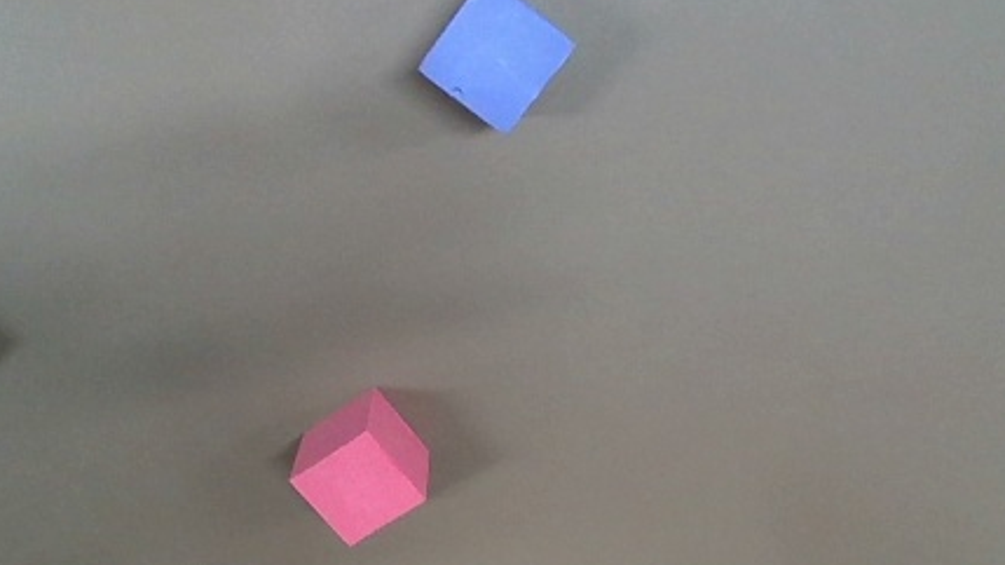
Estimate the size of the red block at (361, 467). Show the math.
Physical size ~ 8.1 cm
Endpoints: (323, 420), (401, 518)
Size in the image = sqrt((401 - 323)**2 + (518 - 420)**2) = 125 px
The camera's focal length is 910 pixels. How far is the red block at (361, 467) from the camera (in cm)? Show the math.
Distance from the camera = focal length * physical size / size in the image = 910 * 8.1 / 125 = 59.0 cm
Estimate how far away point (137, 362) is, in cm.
58.1
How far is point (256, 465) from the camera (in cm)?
61.0
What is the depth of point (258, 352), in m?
0.582
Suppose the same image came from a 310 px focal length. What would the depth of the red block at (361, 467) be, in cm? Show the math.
Distance from the camera = focal length * physical size / size in the image = 310 * 8.1 / 125 = 20.1 cm
